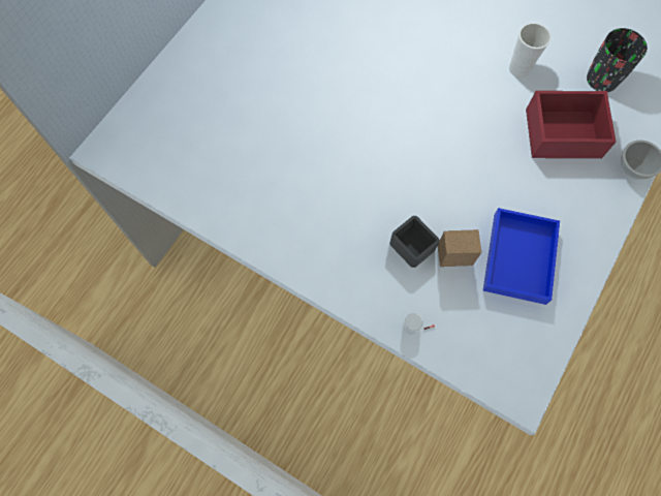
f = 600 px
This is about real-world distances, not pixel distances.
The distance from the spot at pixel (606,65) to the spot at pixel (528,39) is 17.1 centimeters.
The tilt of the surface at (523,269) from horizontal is 0 deg.
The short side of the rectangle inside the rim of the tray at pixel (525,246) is 11.2 centimeters.
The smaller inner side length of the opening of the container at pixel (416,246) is 5.4 centimeters.
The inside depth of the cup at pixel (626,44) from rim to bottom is 11.1 centimeters.
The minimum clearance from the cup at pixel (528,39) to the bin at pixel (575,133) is 7.6 centimeters.
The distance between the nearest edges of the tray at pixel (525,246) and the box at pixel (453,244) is 2.6 centimeters.
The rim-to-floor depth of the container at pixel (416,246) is 4.1 centimeters.
